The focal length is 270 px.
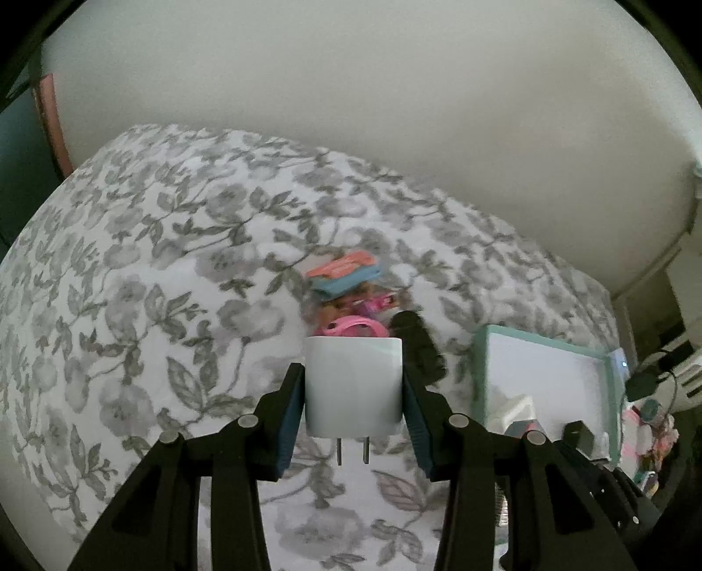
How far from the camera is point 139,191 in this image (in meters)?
0.314

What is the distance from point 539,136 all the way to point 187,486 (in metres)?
0.558

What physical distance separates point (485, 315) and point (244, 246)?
295mm

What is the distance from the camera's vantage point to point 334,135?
0.429m

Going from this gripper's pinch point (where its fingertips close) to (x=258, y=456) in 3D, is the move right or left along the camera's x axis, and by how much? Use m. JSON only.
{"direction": "left", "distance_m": 0.027}

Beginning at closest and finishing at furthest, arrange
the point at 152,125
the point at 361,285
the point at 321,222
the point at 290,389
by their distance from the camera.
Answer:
the point at 290,389, the point at 361,285, the point at 321,222, the point at 152,125

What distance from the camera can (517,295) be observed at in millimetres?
333

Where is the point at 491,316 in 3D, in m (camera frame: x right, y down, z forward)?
(0.175, 0.018, 0.301)

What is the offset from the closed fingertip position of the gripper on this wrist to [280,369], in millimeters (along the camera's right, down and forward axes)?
(-63, 26, 103)

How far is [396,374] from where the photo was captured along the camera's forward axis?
108 millimetres

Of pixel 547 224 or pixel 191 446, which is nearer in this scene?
pixel 191 446

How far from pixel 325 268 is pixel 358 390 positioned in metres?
0.185

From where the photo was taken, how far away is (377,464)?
20.6 centimetres

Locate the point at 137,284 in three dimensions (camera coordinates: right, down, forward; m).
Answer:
(-0.245, -0.020, 0.240)

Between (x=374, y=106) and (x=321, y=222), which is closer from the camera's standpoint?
(x=321, y=222)

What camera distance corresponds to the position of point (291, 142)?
426mm

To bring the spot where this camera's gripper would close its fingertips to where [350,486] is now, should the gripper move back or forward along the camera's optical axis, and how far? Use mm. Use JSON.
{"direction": "forward", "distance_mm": 62}

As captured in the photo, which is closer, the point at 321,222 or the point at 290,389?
the point at 290,389

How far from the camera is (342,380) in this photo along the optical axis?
4.15 inches

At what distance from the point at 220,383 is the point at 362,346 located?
6.74 inches

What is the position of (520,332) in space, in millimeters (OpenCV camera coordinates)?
(198, 36, 267)

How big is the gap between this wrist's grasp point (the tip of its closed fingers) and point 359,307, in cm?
11.7

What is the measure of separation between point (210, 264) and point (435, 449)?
0.280 metres

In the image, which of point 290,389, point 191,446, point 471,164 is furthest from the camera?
point 471,164

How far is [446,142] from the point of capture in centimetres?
38.4

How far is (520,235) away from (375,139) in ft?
1.033

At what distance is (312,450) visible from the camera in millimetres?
204
